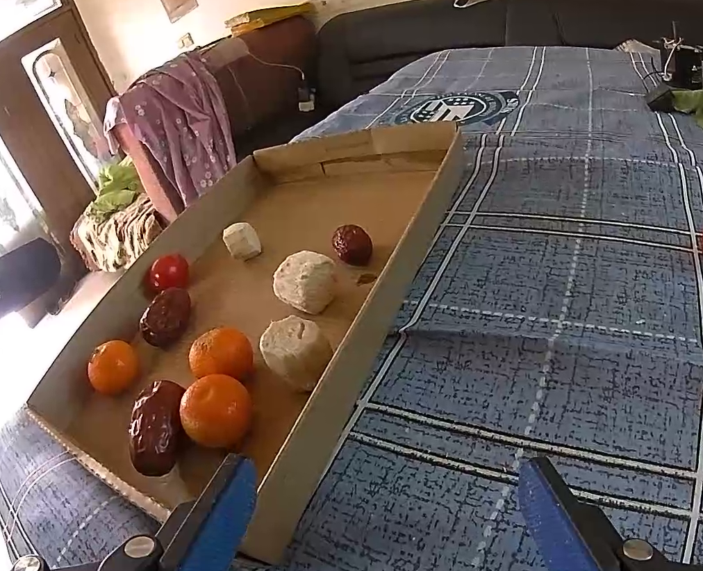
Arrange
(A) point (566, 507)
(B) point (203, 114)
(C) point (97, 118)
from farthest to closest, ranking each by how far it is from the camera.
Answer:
(C) point (97, 118)
(B) point (203, 114)
(A) point (566, 507)

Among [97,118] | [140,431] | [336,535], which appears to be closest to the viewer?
[336,535]

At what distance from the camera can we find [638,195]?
23.1 cm

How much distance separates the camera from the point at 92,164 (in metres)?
2.820

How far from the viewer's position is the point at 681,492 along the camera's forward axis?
0.100 metres

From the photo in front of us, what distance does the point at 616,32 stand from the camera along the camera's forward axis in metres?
0.920

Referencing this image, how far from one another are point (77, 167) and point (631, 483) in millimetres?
3564

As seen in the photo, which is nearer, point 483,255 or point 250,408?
point 250,408

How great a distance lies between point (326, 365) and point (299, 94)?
1715 mm

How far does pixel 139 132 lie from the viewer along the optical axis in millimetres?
1278

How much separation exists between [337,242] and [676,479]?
20.8 centimetres

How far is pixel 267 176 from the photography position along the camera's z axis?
1.304 ft

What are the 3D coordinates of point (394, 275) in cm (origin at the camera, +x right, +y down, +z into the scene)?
(1.9, -0.5, 19.4)

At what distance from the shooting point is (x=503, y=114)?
38.8 cm

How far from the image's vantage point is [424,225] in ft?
0.742

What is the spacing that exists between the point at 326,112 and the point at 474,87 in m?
1.230

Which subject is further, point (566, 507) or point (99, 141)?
point (99, 141)

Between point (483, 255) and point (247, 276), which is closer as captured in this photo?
point (483, 255)

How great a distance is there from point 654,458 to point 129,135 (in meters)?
1.600

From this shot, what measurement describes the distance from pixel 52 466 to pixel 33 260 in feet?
0.527

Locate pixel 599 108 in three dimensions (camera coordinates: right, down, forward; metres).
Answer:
(0.243, -0.190, 0.353)

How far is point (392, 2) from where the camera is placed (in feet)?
4.922

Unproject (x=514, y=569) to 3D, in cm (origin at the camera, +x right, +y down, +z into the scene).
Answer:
(5.0, 8.7, 10.4)
